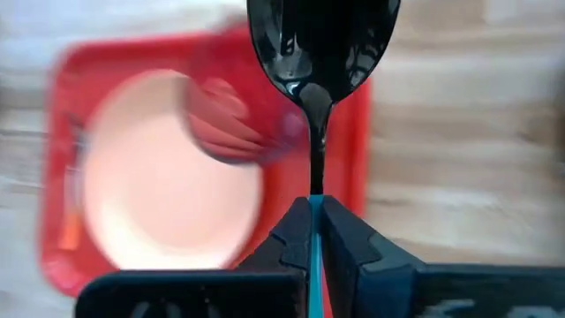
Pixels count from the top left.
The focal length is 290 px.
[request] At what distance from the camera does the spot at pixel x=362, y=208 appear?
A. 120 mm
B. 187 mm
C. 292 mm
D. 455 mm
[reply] C. 292 mm
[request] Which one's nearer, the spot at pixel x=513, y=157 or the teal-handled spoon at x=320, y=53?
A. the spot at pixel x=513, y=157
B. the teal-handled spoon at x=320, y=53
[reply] B. the teal-handled spoon at x=320, y=53
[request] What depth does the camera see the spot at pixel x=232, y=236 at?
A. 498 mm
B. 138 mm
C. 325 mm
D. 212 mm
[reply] C. 325 mm
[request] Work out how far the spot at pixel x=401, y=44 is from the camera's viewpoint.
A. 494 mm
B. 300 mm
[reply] B. 300 mm
